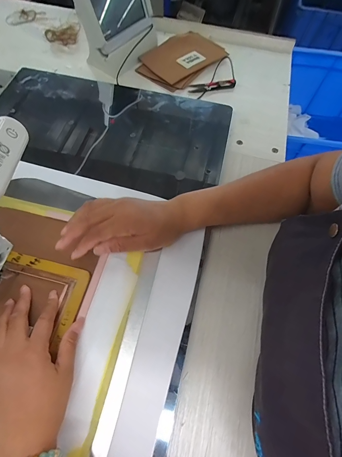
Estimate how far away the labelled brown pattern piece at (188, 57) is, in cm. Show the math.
Edge pixels: (153, 79), (207, 38)
Real size: about 15.6 cm
Apparent size = sqrt((207 - 153)^2 + (79 - 38)^2) = 68 px
Focal length: about 250 px
Depth = focal length * real size / apparent size = 250 * 15.6 / 68 = 57.4 cm
